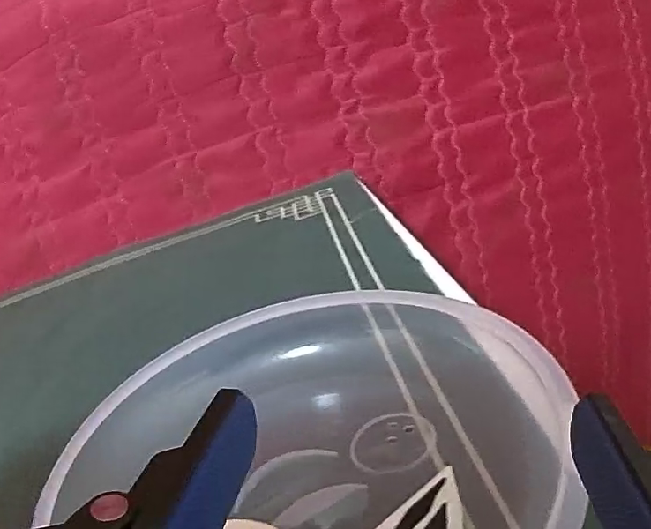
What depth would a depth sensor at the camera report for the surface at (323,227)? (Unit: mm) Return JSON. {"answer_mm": 485}
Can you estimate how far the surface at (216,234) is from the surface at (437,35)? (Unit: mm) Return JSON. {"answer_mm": 335}
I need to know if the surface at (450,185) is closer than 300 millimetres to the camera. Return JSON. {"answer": false}
